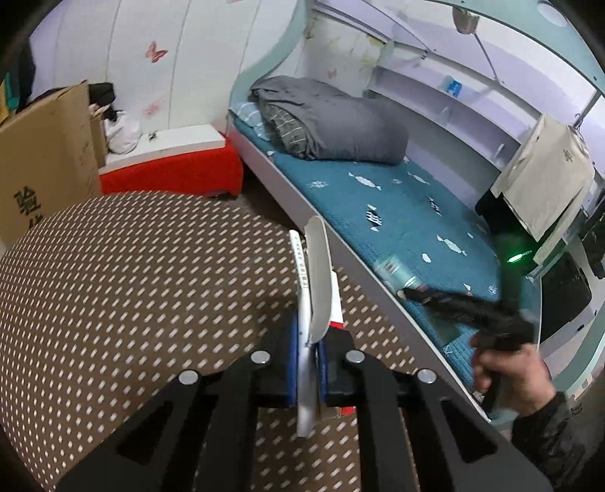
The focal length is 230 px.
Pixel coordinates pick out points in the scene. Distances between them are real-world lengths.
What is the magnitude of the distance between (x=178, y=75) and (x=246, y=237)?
4.130ft

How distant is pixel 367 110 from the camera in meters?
1.035

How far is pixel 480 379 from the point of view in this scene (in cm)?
17.2

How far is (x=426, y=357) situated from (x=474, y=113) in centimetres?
141.0

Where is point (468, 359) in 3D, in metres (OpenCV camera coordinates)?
(0.469, 0.306, 0.490)

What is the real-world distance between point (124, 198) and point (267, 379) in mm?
268

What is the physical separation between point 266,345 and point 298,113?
103.0 cm

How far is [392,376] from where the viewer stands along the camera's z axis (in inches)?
2.55

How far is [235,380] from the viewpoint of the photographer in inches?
2.48

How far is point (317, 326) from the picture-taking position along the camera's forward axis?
3.70 inches

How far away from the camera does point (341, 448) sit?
0.377 feet

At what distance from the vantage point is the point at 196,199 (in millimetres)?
240

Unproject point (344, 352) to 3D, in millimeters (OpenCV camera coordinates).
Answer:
(15, 39, 83)

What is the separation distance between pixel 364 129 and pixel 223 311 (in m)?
1.135

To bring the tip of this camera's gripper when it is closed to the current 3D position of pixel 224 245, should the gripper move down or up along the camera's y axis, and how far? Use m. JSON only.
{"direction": "up", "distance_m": 0.041}

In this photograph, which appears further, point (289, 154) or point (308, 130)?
point (289, 154)

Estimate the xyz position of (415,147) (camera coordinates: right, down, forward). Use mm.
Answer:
(816, -774, 1440)

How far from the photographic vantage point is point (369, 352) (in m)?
0.172

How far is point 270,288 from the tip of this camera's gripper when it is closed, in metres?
0.067

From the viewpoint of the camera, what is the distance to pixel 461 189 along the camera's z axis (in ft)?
4.153

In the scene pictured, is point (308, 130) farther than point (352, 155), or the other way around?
point (352, 155)

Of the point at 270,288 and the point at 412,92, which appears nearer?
the point at 270,288

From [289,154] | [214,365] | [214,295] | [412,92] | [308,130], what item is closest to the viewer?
[214,365]

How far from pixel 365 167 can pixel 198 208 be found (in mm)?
1059

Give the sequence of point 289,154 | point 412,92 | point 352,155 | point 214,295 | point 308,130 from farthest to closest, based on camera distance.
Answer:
point 412,92 > point 352,155 > point 289,154 > point 308,130 > point 214,295

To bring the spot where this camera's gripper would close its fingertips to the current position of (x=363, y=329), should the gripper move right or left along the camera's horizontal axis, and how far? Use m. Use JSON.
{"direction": "right", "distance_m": 0.050}

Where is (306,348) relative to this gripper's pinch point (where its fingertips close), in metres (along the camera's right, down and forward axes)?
(0.001, 0.007, -0.036)
